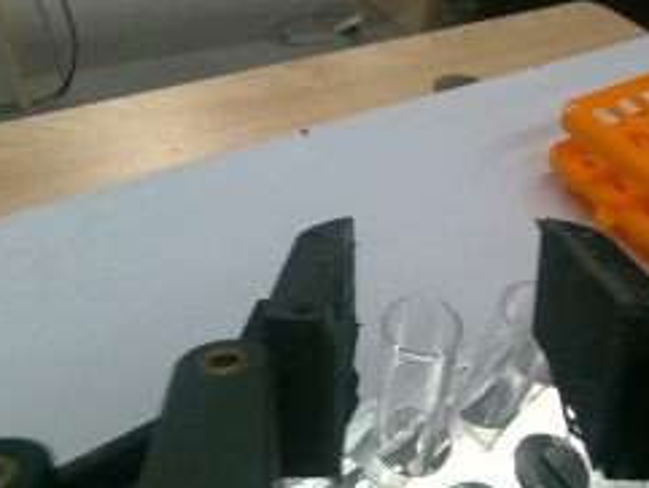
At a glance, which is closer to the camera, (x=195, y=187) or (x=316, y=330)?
(x=316, y=330)

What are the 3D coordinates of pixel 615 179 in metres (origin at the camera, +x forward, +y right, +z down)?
(0.297, 0.155, -0.035)

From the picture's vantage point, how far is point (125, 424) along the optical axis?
0.21m

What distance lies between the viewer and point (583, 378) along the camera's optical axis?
8.2 centimetres

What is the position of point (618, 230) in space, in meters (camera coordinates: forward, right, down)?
(0.290, 0.153, -0.007)

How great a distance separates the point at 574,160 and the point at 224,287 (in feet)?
0.65

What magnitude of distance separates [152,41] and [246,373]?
181.1 cm

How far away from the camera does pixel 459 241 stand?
28.7 cm

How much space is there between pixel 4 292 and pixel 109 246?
44mm

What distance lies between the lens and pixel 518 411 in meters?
0.14

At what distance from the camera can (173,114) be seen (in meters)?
0.38

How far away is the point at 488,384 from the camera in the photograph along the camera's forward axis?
0.478ft

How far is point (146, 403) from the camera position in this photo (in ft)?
0.71

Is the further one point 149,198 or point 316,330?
point 149,198

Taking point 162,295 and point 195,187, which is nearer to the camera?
point 162,295

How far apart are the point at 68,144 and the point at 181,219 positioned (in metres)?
0.11

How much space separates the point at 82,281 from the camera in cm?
25.5
